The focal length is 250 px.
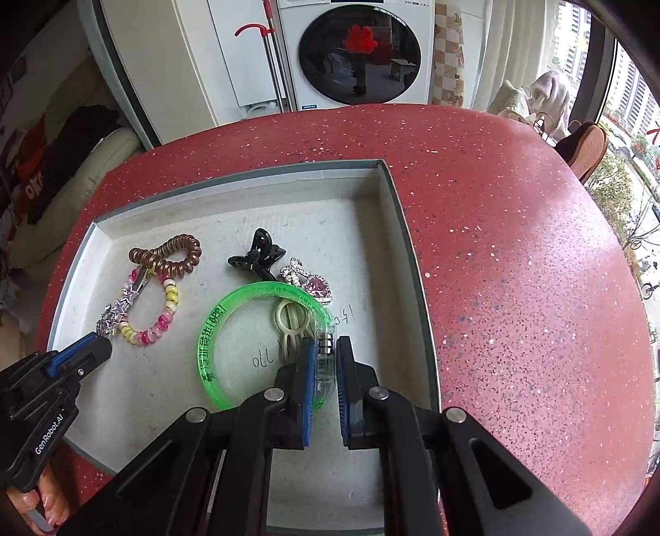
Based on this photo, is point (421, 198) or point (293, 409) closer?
point (293, 409)

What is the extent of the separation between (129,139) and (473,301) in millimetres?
1141

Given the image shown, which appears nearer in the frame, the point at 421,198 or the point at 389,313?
the point at 389,313

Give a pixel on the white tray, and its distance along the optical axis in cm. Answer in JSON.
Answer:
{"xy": [391, 195], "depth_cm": 14.5}

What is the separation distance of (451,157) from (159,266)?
0.278 meters

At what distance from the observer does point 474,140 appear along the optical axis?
0.225m

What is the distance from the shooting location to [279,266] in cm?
16.2

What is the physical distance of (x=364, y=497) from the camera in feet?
0.308

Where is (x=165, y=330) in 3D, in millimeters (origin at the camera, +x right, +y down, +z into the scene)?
(-108, 33, 148)

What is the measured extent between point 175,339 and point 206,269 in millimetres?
54

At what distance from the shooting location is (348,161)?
0.159 meters

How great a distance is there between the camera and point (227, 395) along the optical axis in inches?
4.87

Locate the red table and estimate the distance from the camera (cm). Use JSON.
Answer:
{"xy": [515, 256], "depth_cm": 15.1}

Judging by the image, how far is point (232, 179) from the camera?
0.169m

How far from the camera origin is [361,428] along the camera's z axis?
0.205ft

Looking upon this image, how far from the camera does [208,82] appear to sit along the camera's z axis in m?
0.613

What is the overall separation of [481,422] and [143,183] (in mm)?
418

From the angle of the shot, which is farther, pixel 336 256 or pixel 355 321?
pixel 336 256

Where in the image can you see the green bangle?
(215, 322)

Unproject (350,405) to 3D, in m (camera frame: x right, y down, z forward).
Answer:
(0.008, 0.036, 0.068)
